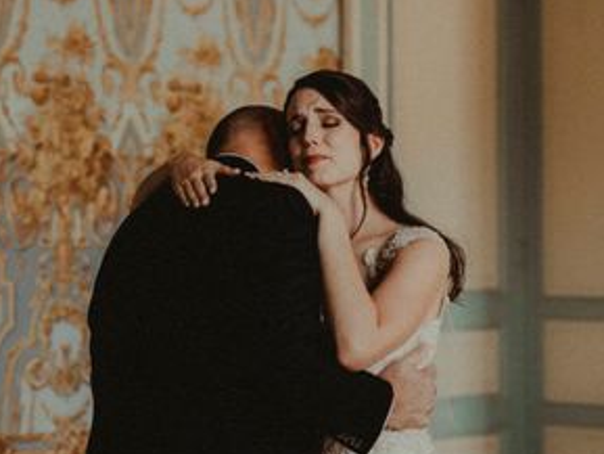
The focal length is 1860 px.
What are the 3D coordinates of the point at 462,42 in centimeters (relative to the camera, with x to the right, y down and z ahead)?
(57, -65, 661)

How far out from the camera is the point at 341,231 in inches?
128

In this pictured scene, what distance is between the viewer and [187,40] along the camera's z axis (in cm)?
496

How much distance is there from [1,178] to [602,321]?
8.56 ft

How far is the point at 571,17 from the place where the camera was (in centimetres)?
659

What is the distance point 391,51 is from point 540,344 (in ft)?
3.85

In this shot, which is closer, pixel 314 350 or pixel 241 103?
pixel 314 350

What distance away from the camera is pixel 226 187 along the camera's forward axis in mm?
2947

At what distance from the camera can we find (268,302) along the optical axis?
2885 mm

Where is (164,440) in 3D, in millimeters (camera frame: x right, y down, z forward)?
(-218, 337, 2943)

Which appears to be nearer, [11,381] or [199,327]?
[199,327]

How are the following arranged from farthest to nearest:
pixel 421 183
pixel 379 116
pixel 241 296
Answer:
pixel 421 183 > pixel 379 116 > pixel 241 296

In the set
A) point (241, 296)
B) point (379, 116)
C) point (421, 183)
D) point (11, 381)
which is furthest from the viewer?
point (421, 183)

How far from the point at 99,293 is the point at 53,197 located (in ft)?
5.60

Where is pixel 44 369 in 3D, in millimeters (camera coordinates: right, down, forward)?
(-649, 359, 4686)

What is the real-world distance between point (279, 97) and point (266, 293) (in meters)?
2.29

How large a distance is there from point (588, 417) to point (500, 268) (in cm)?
61

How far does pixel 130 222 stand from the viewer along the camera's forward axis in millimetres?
3011

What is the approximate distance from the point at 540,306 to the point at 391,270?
128 inches

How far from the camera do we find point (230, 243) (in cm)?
289

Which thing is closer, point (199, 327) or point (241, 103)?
point (199, 327)

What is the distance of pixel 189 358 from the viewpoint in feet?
9.58

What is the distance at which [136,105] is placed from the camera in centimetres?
485
